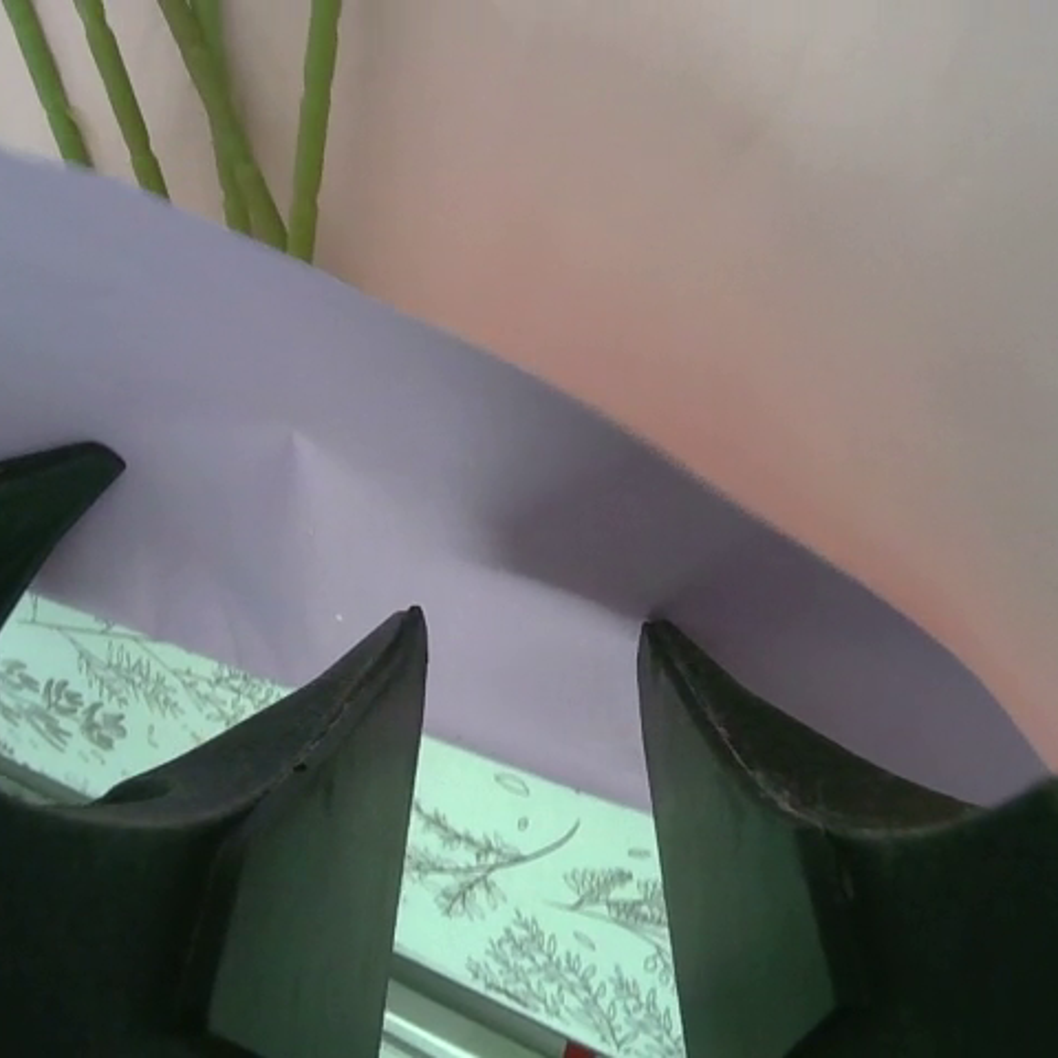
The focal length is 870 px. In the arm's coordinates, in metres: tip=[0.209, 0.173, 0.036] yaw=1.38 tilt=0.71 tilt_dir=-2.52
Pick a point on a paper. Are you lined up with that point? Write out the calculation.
Paper: at (342, 468)
Going straight down, the gripper lands at: (592, 587)
Offset right in the image: about -0.061 m
Offset up in the image: about 0.014 m
Image right, in the arm's axes = (cos(yaw), sin(yaw)) = (cos(1.38), sin(1.38)) = (0.190, 0.982)
Image up, in the arm's axes = (-sin(yaw), cos(yaw)) = (-0.982, 0.190)
Move = offset right * image right + offset up * image up = -0.061 * (0.190, 0.982) + 0.014 * (-0.982, 0.190) = (-0.025, -0.057) m
Goal = tip + move = (0.209, 0.173) + (-0.025, -0.057) = (0.184, 0.116) m
Distance to move = sqrt((-0.025)^2 + (-0.057)^2) = 0.062 m
Lined up (within 0.02 m)? 0.062 >= 0.02, so no
